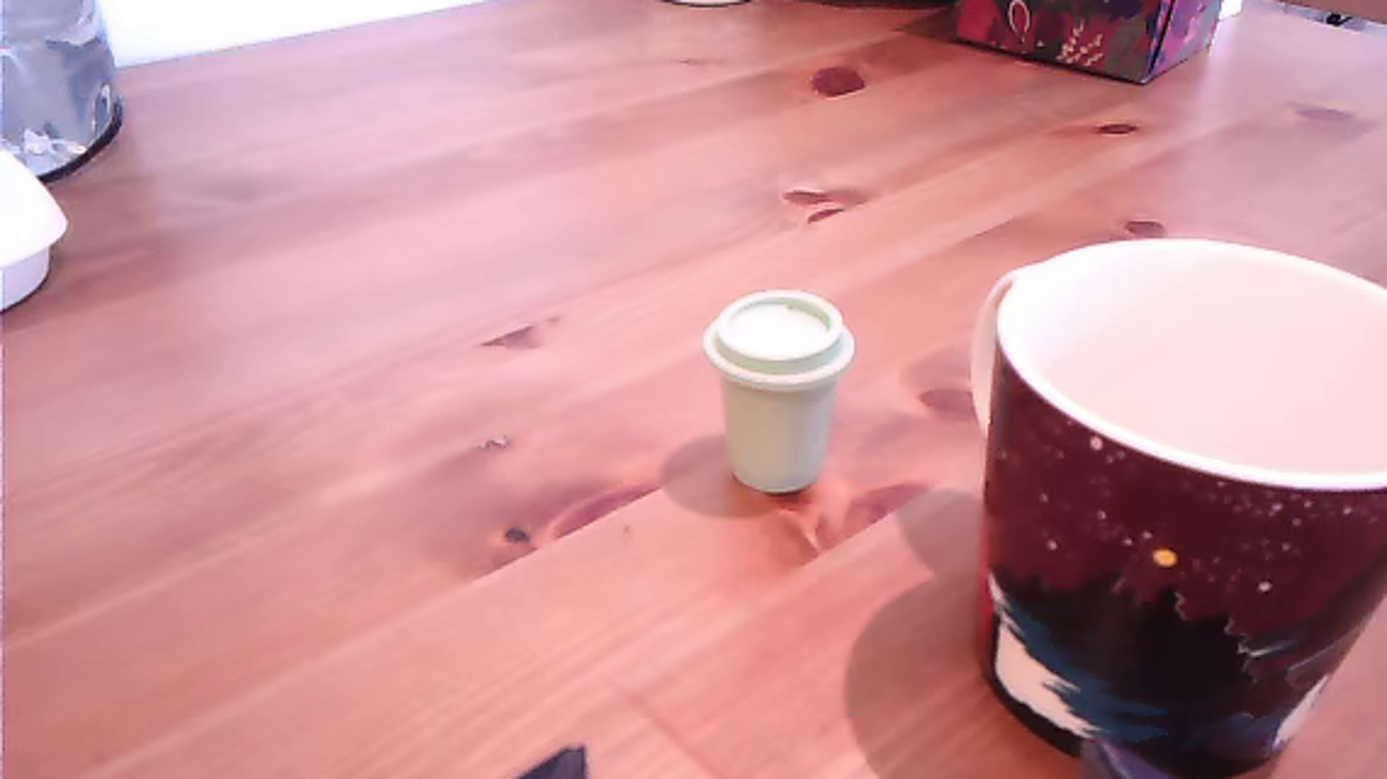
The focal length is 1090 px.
Measured along its longest side, the coffee capsule is about 50 mm.
The true width of the coffee capsule is 30 mm.
The distance separating the coffee capsule at x=779, y=393 and the desk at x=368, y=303 is roughly 168 mm.
Between the coffee capsule and the desk, the one that lies farther from the camera is the desk.
